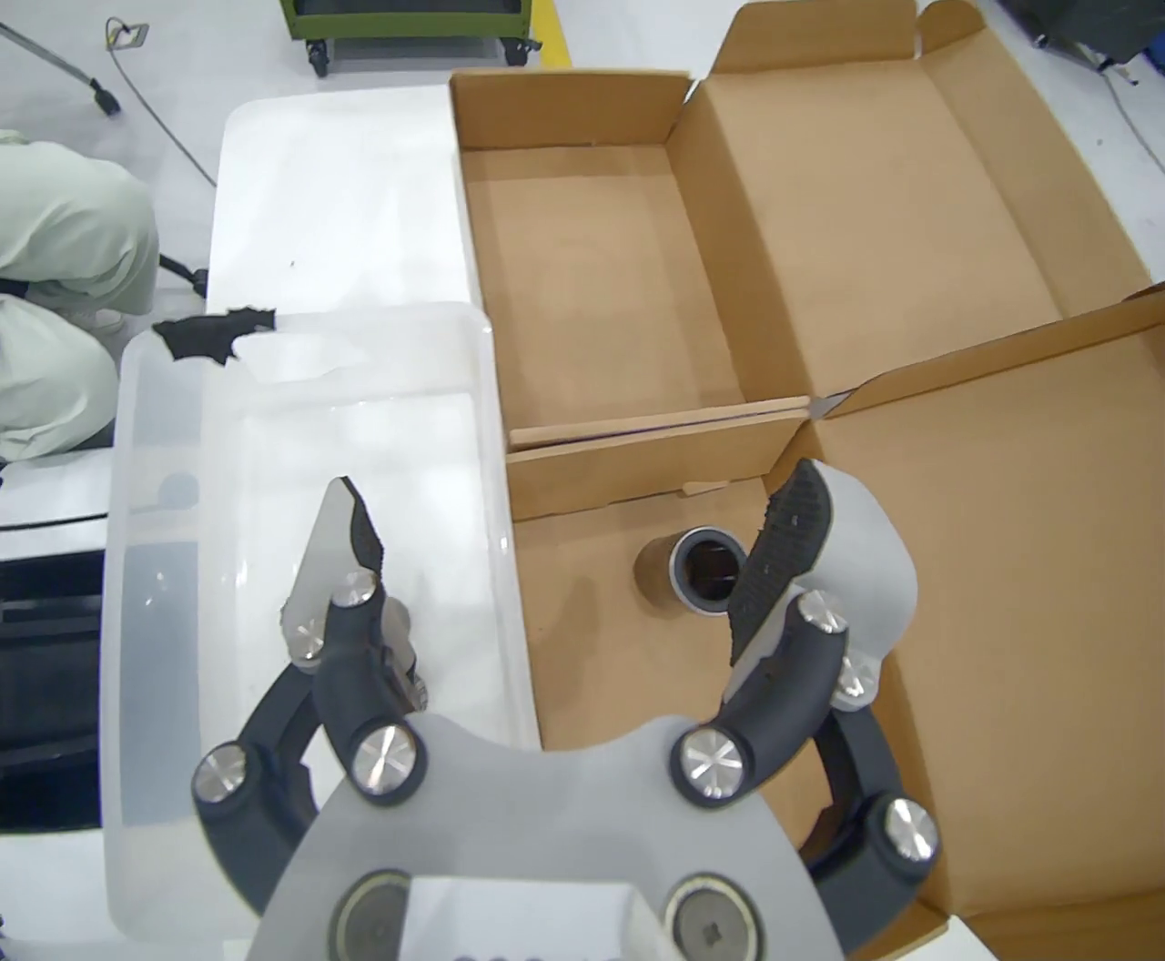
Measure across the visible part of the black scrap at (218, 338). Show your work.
Actual size ~ 6.0 cm
Endpoints: (167, 347), (273, 329)
Size in the image = sqrt((273 - 167)**2 + (347 - 329)**2) = 108 px
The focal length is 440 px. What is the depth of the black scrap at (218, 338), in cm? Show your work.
Distance = focal length * actual size / size in the image = 440 * 6.0 / 108 = 24.4 cm
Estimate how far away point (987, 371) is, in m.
0.23
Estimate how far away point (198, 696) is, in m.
0.26
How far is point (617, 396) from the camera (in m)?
0.34
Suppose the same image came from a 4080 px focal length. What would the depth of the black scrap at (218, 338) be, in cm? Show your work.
Distance = focal length * actual size / size in the image = 4080 * 6.0 / 108 = 226.7 cm
